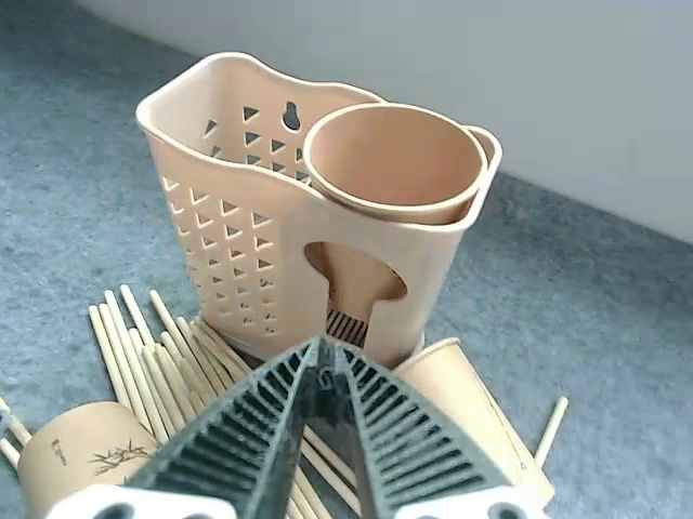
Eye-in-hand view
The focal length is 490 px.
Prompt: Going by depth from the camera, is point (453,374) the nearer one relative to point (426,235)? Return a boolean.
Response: False

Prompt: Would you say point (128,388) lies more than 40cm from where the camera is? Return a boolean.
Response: False

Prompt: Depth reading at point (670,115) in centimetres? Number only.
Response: 36.9

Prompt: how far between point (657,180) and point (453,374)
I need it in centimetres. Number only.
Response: 28.5

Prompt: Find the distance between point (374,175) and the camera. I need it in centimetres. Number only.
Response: 24.3

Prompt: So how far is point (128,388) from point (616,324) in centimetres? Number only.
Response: 33.1

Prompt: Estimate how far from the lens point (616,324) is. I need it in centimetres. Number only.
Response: 35.7

